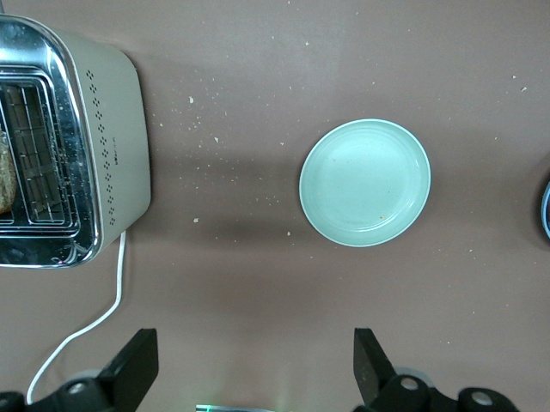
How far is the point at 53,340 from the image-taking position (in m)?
0.608

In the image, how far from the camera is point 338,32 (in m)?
0.456

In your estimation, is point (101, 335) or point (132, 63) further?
point (101, 335)

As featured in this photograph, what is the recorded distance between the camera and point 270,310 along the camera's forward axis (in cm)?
59.6

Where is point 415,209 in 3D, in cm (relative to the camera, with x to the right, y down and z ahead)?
(21.8, 0.0, 52.5)

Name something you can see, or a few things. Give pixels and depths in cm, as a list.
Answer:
- toaster [87,154]: 32.7 cm
- empty pale green plate [364,182]: 52.0 cm

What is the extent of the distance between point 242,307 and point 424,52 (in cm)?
49.6

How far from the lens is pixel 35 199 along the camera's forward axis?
1.138 feet

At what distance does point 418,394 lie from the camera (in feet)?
0.324

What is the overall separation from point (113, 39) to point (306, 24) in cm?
26.6

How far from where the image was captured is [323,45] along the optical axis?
461 millimetres

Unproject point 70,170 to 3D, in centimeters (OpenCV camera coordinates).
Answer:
(-20.4, -3.9, 32.6)

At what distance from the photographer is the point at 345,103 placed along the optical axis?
0.486m

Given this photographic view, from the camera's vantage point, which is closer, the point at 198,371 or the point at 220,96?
the point at 220,96

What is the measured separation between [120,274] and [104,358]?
0.636 ft

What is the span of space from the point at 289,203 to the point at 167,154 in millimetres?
202

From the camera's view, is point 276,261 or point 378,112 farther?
point 276,261

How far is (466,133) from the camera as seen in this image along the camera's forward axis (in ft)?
1.648
